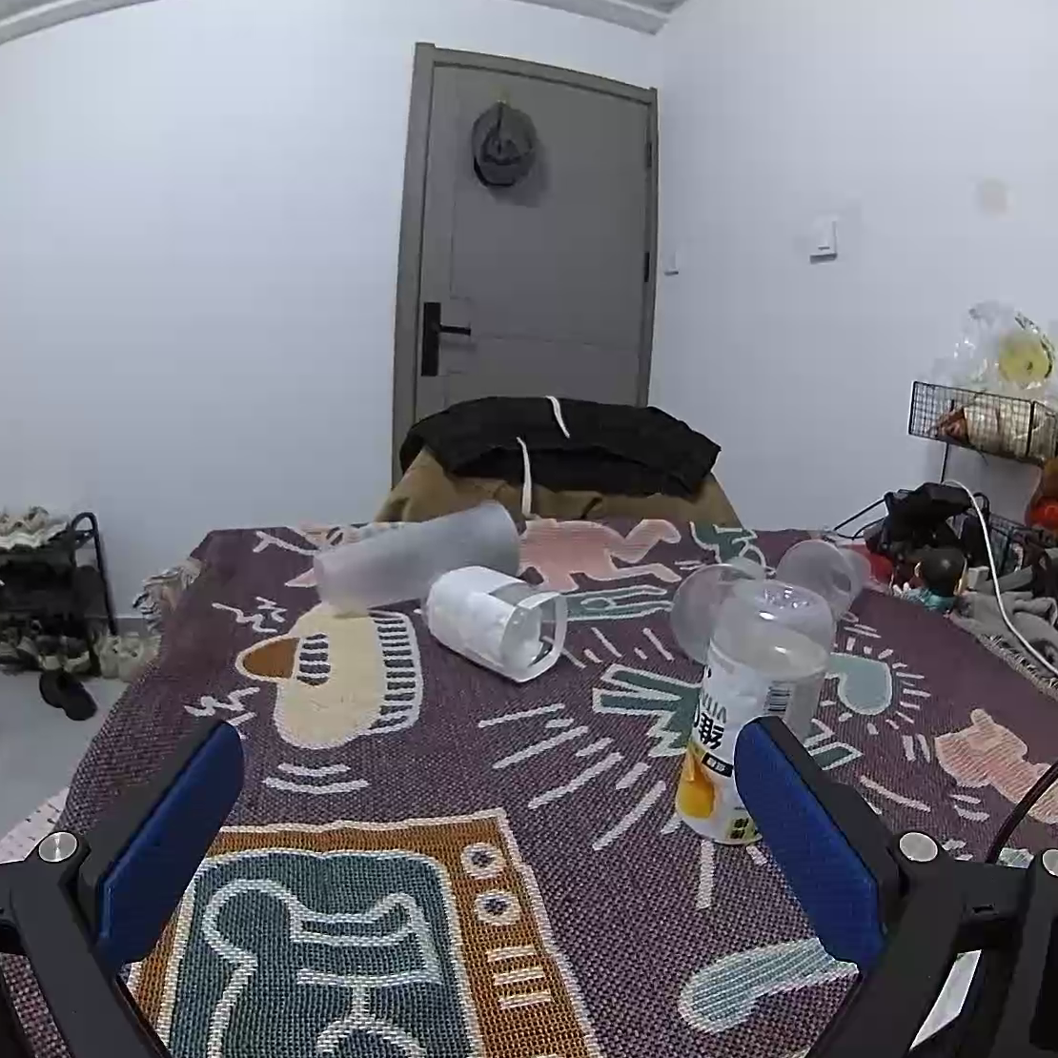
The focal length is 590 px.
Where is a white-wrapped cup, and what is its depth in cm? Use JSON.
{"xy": [482, 615], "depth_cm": 41.7}
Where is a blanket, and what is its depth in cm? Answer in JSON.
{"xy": [457, 903], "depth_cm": 23.1}
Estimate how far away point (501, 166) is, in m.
1.550
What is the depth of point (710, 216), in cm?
149.2
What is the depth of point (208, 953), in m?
0.181
